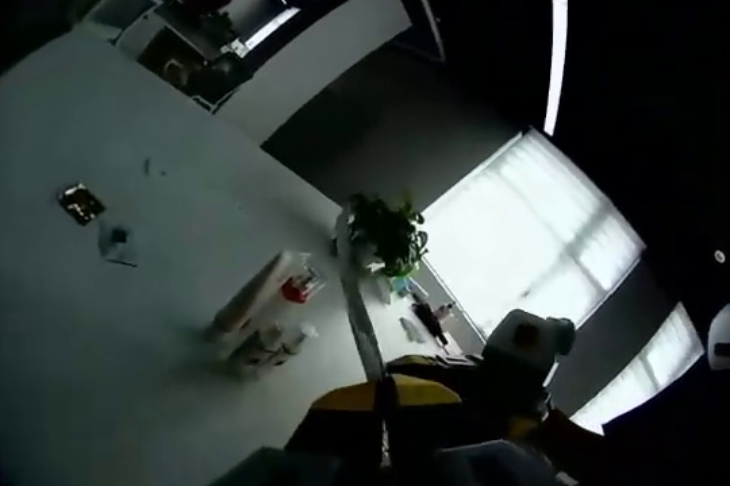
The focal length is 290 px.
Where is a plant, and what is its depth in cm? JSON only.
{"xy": [383, 227], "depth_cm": 111.2}
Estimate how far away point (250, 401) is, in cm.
30.6
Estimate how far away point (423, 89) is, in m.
3.056
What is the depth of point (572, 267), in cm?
207.6
